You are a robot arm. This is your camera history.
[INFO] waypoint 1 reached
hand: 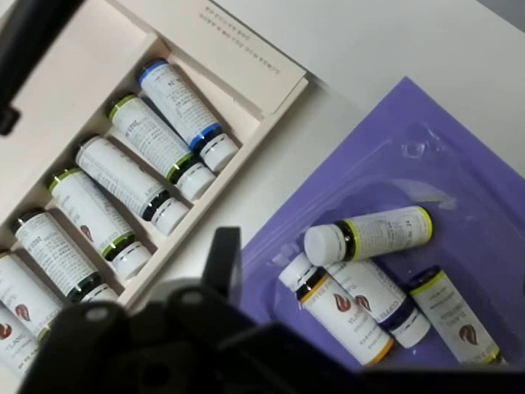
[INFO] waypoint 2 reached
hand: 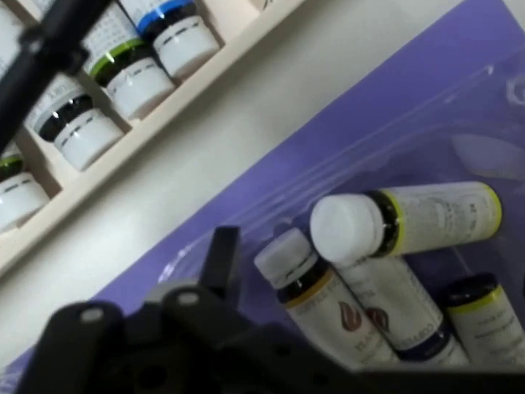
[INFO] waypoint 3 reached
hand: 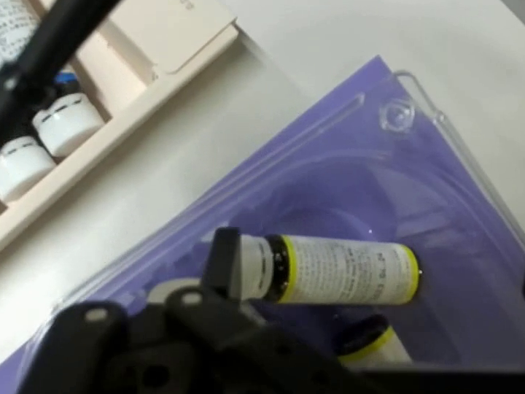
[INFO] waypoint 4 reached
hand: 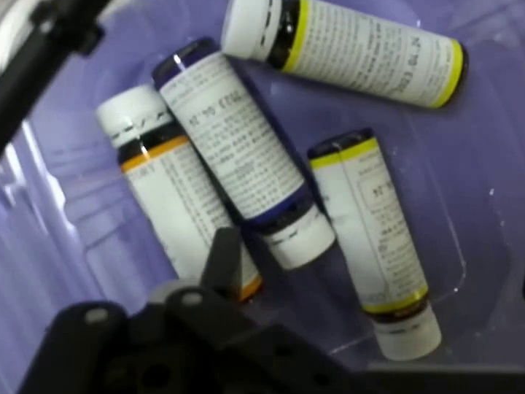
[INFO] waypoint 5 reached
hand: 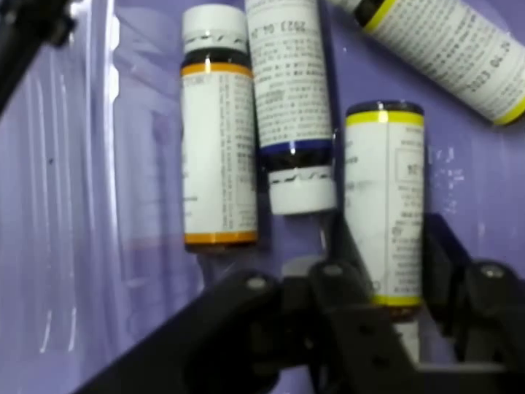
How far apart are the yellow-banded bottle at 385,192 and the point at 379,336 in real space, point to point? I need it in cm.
6.8 cm
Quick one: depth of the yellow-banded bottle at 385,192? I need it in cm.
15.6 cm
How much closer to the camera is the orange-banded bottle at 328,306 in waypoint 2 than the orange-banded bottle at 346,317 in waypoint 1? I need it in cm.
11.3 cm
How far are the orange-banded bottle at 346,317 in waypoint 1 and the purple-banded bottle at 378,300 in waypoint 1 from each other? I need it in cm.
2.1 cm
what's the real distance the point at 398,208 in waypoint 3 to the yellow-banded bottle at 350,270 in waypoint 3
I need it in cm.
5.2 cm
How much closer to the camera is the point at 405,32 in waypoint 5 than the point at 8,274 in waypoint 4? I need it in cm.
3.4 cm
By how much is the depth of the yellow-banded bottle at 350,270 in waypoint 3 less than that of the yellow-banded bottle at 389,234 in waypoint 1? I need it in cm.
11.2 cm
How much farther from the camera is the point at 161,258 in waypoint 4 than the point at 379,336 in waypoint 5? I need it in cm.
10.1 cm
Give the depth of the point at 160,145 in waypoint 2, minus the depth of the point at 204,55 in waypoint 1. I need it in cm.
-11.3 cm
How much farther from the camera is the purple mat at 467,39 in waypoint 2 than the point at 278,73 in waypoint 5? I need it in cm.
5.7 cm
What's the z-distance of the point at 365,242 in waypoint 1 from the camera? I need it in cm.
29.3 cm
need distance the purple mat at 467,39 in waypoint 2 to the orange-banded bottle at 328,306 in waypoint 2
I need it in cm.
12.8 cm
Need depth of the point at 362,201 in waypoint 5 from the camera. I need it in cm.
15.8 cm
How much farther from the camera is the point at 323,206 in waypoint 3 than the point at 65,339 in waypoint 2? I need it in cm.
12.0 cm
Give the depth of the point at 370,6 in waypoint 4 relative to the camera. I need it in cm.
19.0 cm
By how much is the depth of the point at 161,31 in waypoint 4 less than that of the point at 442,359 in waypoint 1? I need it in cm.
13.1 cm
